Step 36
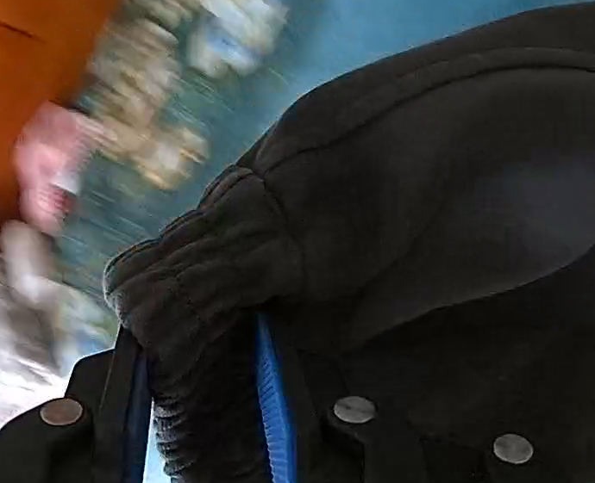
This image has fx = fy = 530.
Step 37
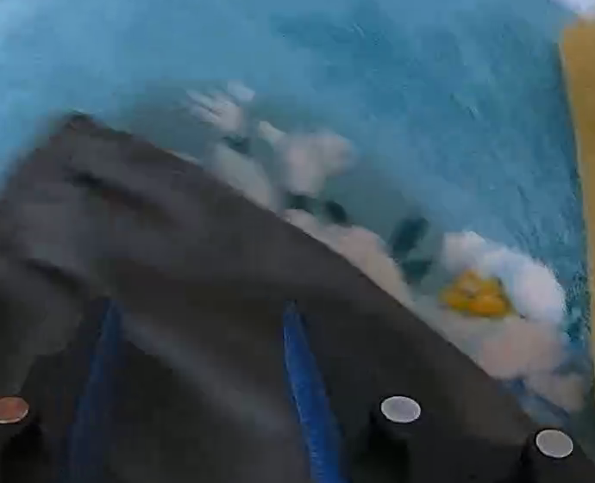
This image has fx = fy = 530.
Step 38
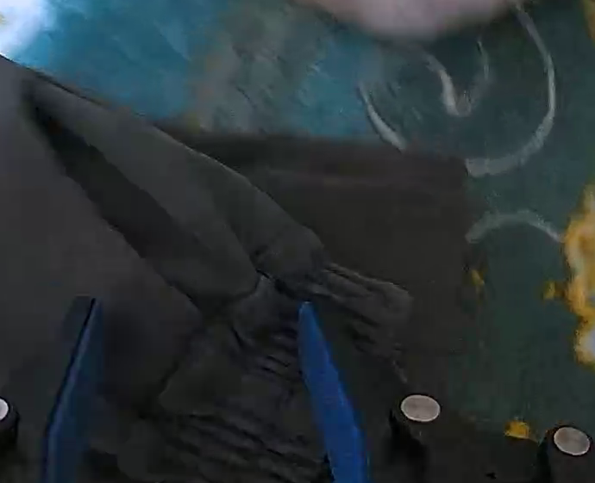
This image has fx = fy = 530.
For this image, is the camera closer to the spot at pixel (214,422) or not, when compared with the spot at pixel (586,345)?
yes

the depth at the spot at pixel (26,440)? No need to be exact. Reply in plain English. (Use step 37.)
66 mm or so.

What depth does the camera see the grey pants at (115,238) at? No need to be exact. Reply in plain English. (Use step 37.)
It's 226 mm away.

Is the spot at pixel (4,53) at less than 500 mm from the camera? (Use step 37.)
yes

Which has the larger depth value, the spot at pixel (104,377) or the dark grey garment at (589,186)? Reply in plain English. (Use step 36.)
The dark grey garment at (589,186) is further.

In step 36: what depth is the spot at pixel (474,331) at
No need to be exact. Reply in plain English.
About 155 mm.

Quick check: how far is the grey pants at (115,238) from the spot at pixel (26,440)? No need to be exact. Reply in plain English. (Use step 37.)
~169 mm

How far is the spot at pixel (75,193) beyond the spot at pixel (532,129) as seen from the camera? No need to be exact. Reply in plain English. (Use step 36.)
The gap is 652 mm.

